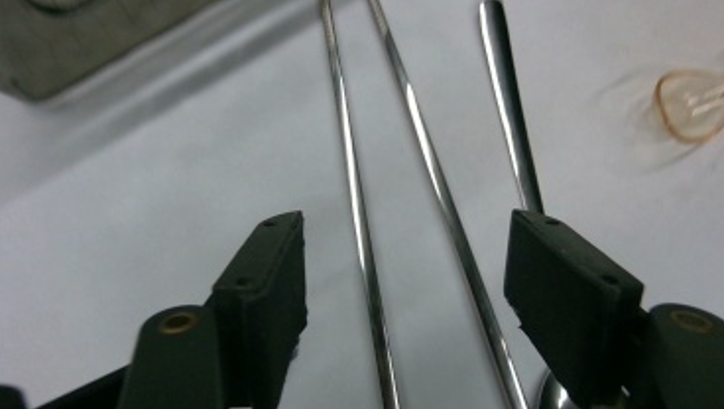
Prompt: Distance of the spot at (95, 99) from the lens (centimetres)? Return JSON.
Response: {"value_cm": 16.1}

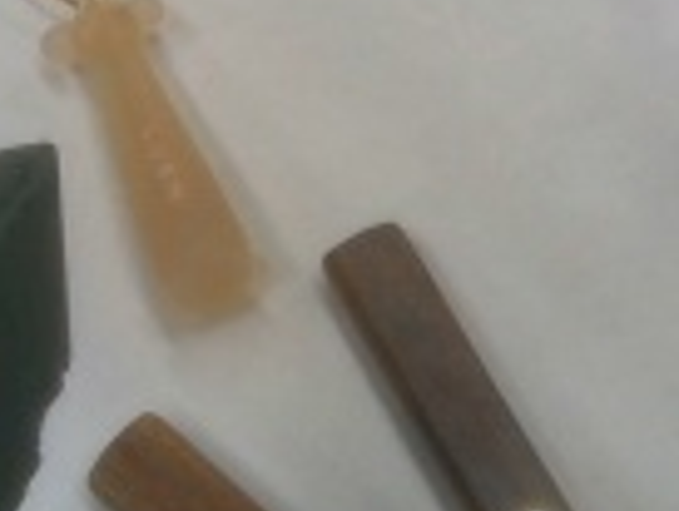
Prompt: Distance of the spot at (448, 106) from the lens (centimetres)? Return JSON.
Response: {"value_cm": 22.3}

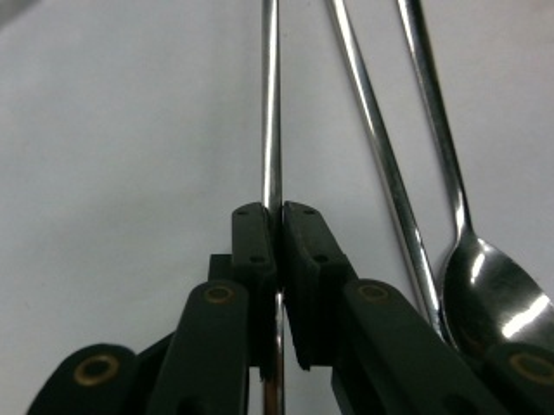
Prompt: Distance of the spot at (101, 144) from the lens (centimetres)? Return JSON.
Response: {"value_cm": 12.3}

